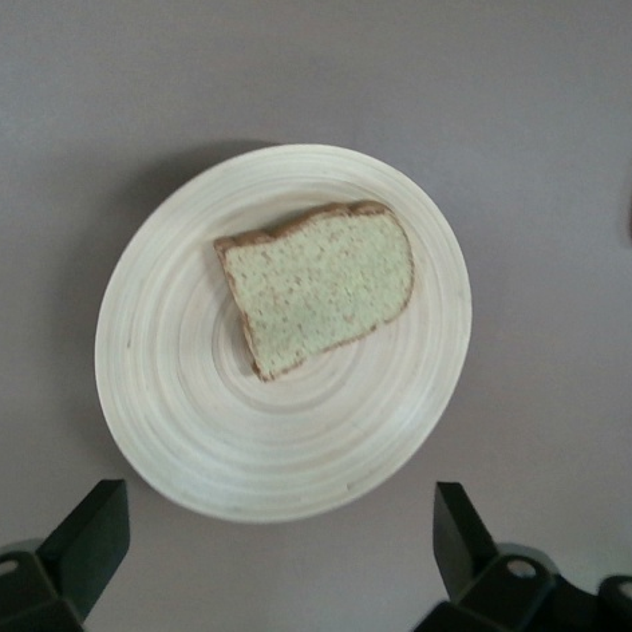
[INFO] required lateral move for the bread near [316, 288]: right
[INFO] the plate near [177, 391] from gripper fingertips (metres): 0.244
